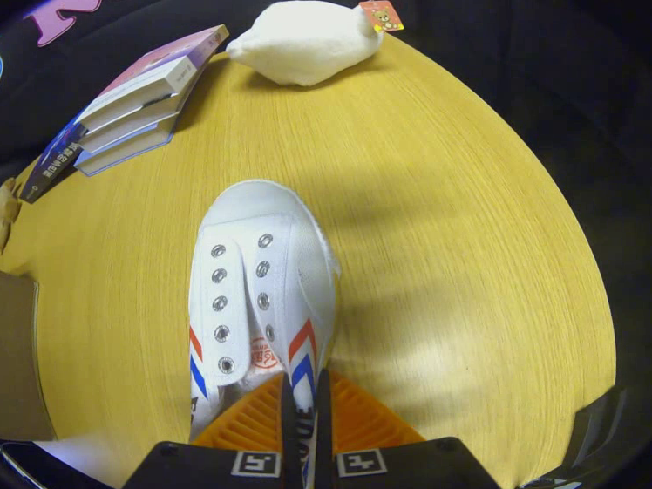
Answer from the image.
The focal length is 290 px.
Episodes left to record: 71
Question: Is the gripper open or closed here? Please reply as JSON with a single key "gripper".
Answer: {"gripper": "closed"}

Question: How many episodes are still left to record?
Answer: There are 71 episodes left to record.

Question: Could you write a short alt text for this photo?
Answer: A robot gripper with orange fingers holds the side of a white lace-up style shoe on a wooden table.

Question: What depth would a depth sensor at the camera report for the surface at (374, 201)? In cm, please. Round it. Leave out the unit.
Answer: 22

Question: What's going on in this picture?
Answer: A gripper's fingers are pinching the side of a white shoe with red and blue stripes on a light wooden table, with some books, a white plush-like object with a tag, and other items around the edge.

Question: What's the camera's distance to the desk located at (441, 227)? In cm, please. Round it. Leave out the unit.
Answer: 20

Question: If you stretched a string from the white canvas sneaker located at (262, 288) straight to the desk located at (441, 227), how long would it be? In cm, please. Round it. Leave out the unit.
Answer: 14

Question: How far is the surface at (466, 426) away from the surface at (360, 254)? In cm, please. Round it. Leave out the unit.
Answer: 16

